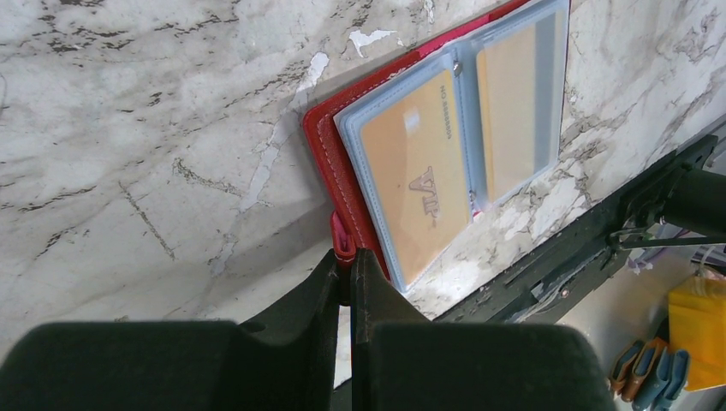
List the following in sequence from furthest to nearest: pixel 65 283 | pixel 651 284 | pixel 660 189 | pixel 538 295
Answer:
pixel 651 284, pixel 660 189, pixel 538 295, pixel 65 283

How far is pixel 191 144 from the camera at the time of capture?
11.7 cm

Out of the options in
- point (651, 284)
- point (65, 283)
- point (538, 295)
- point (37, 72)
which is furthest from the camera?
point (651, 284)

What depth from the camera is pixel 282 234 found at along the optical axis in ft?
0.490

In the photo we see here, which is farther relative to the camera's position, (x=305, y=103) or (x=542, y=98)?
(x=542, y=98)

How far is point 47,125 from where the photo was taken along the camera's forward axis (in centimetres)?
9.5

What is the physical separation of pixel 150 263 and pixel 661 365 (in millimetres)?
776

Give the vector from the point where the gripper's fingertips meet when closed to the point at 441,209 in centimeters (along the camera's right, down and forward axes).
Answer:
(4.0, -1.9, 1.7)

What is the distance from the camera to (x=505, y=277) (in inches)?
10.96

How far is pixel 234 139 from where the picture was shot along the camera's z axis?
12.4 centimetres

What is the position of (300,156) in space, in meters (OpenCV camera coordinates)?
(-0.025, -0.020, 0.141)

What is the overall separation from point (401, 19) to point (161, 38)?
8.5 centimetres

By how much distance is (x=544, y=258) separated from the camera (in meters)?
0.303

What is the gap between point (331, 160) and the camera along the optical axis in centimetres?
13.2

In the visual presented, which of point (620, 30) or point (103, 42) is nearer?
point (103, 42)

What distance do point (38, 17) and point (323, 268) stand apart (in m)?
0.095

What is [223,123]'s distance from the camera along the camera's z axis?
12.0 cm

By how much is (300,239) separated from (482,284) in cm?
15.7

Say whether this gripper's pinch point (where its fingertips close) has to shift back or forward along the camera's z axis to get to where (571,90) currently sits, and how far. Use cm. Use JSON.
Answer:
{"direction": "forward", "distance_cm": 8.0}

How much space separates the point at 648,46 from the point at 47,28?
0.336 metres

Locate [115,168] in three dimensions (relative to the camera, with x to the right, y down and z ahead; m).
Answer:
(-0.074, -0.012, 0.107)

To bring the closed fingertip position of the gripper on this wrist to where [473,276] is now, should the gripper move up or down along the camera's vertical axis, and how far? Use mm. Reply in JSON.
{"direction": "down", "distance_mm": 26}

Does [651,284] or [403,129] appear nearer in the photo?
[403,129]

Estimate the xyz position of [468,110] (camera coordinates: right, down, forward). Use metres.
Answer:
(0.044, -0.043, 0.159)

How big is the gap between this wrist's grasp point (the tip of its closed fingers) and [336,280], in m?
0.043

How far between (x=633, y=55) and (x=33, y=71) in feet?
1.056

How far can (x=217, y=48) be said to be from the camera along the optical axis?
0.110 m
